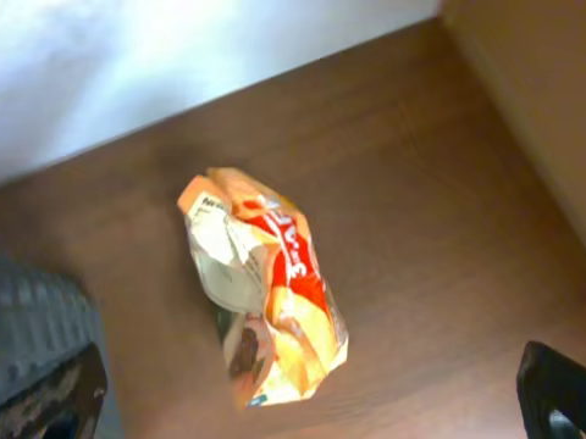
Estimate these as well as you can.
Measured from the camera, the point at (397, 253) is 45 centimeters away.
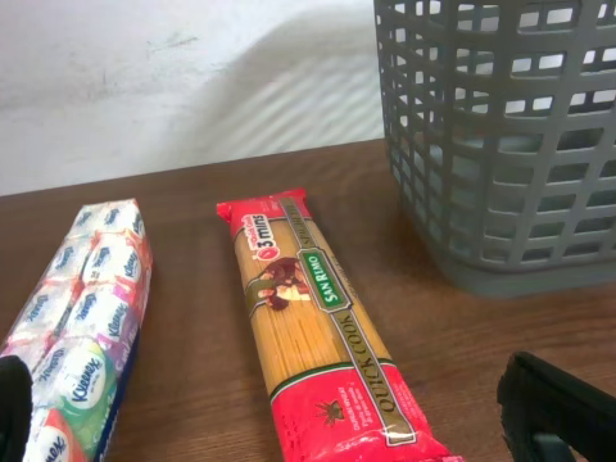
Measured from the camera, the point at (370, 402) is 24 centimeters away.
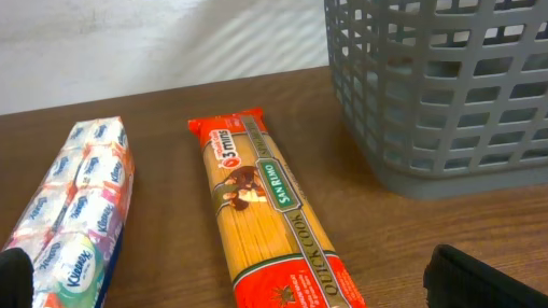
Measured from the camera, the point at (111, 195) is 30 centimeters away.
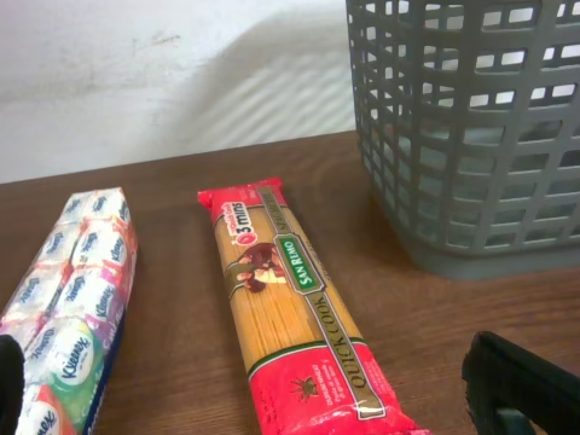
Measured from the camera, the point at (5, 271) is 40 centimeters away.
